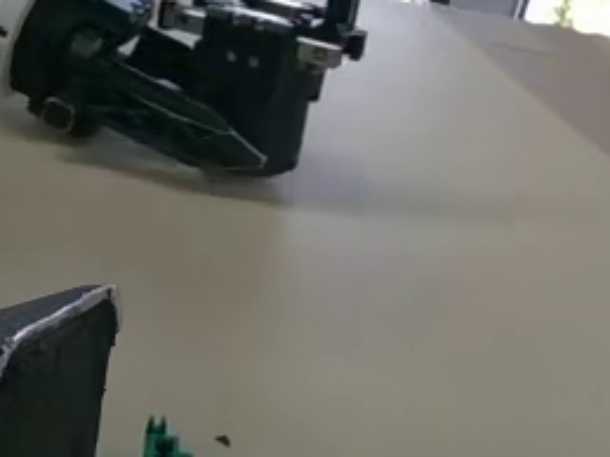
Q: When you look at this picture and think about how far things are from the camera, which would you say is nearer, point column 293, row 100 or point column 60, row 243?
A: point column 60, row 243
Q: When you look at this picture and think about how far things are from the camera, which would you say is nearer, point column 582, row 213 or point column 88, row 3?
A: point column 88, row 3
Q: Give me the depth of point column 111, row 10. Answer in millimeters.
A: 366
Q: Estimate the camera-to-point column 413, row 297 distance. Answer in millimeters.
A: 328
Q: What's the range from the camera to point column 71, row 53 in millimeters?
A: 366
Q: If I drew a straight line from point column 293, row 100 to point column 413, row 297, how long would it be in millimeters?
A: 98
